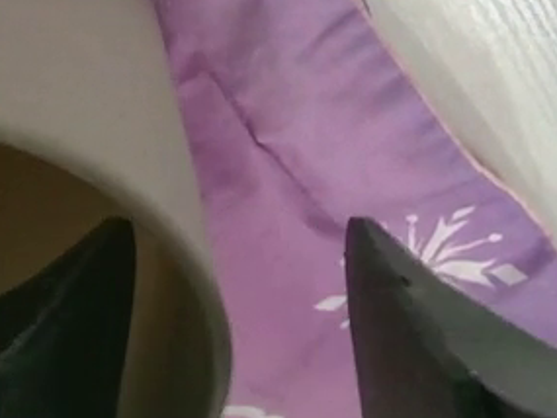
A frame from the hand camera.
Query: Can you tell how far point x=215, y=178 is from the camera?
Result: 23.2 cm
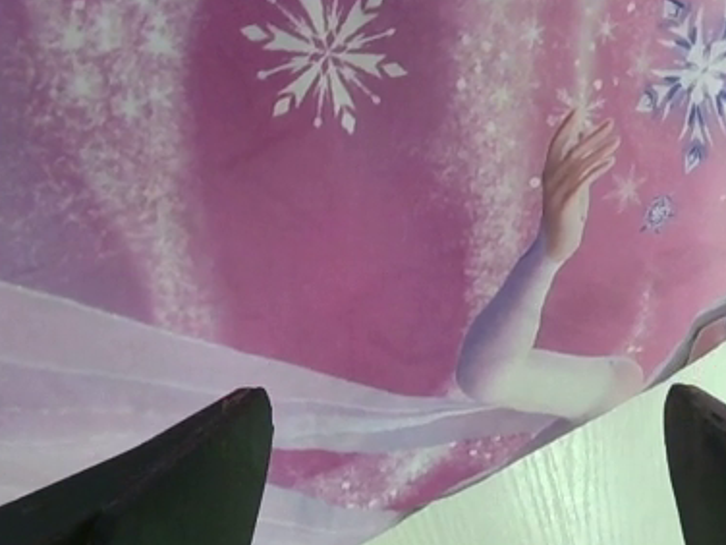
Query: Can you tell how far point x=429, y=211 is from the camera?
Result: 23.3 cm
